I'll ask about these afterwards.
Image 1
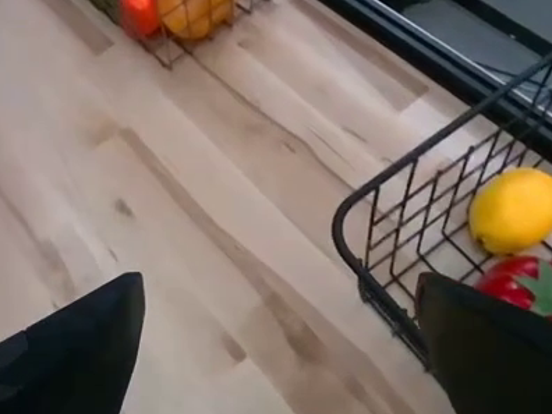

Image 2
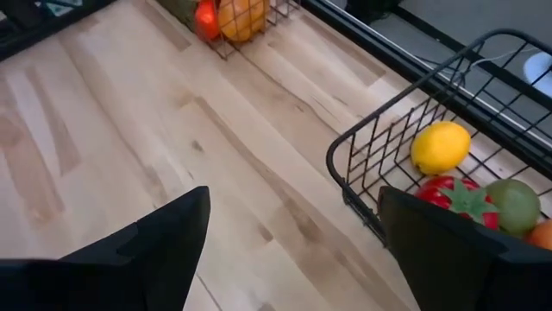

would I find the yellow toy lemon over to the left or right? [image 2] Right.
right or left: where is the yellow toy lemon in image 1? Right.
